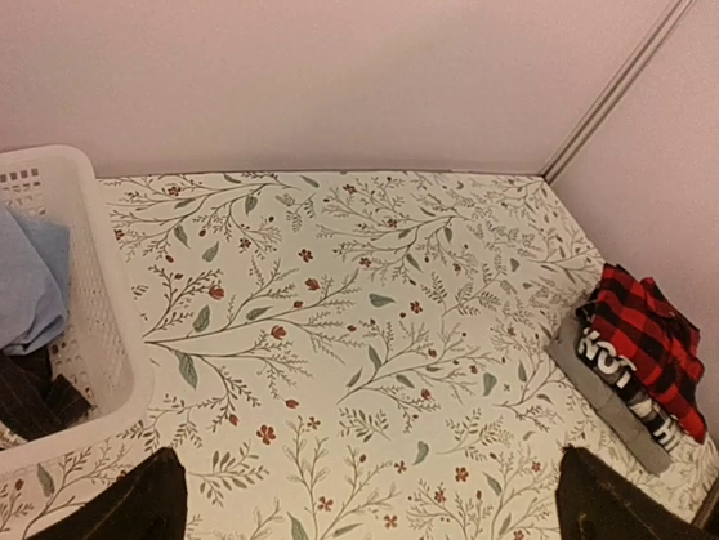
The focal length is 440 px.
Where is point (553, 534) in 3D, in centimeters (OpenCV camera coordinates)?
(20.9, 29.1, 38.9)

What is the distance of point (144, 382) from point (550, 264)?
0.634 m

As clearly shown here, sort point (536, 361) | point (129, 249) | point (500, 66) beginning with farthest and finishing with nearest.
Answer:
point (500, 66) > point (536, 361) > point (129, 249)

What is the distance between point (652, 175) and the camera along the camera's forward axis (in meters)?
0.707

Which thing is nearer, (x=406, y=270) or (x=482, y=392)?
(x=482, y=392)

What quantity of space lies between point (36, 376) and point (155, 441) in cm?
11.0

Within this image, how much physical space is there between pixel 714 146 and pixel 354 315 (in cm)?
70.5

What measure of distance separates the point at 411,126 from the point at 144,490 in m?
0.619

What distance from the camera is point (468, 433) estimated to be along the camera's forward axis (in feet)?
1.425

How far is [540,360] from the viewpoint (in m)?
0.541

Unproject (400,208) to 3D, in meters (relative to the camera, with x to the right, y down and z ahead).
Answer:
(0.058, -0.088, 0.618)

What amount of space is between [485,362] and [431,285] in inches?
4.65

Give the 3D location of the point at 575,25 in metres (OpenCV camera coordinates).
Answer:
(0.337, -0.381, 0.555)

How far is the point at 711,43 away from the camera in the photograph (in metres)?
0.544

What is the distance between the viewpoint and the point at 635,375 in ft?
1.620

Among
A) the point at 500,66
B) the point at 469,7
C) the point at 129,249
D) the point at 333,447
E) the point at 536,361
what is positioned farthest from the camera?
the point at 500,66

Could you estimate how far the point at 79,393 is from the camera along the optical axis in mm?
289

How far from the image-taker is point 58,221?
35.0 centimetres

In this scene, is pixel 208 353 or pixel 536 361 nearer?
pixel 208 353

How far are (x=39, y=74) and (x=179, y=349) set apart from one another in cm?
30.9

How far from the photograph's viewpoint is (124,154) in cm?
45.5

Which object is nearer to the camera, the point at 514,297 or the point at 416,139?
the point at 514,297

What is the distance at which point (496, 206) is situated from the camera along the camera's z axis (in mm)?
722
